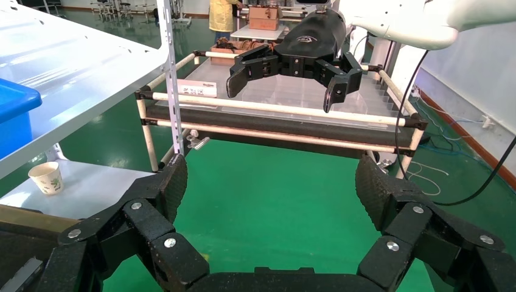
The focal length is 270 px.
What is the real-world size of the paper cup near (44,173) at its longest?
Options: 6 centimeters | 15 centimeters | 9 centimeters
9 centimeters
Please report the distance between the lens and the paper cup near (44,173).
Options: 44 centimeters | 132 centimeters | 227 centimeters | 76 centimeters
76 centimeters
